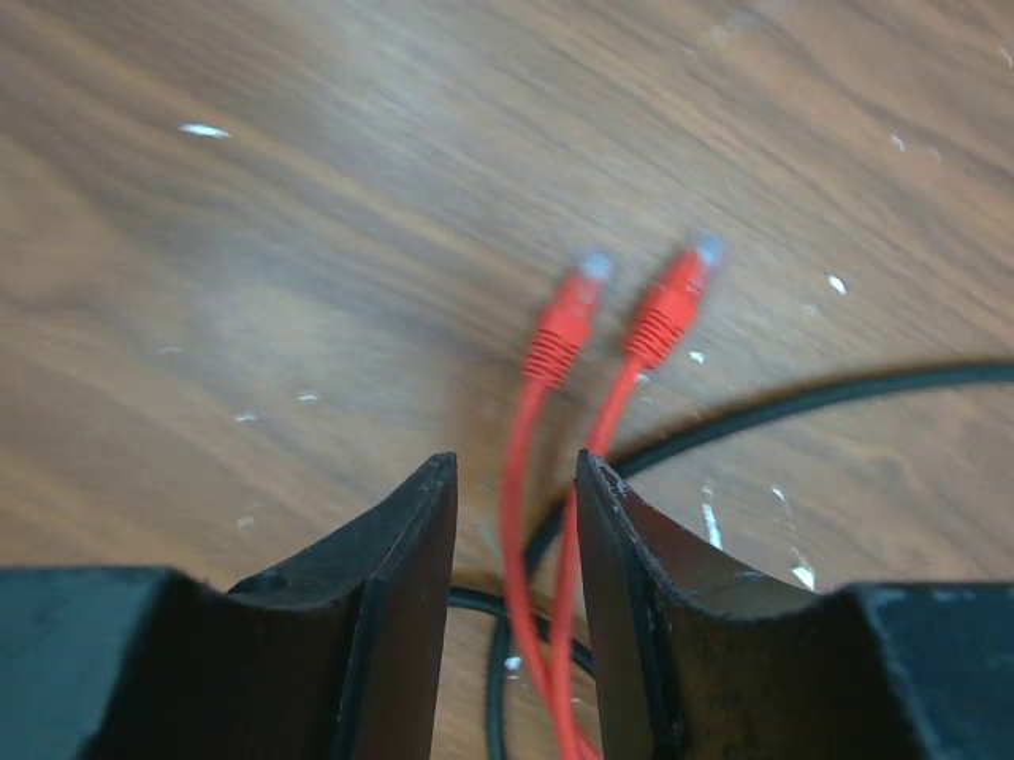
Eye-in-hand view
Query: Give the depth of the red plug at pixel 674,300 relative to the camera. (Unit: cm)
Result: Maybe 18.8 centimetres.
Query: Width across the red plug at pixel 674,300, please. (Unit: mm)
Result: My estimate is 15 millimetres.
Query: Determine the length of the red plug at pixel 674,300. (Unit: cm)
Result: Estimated 4.5 centimetres.
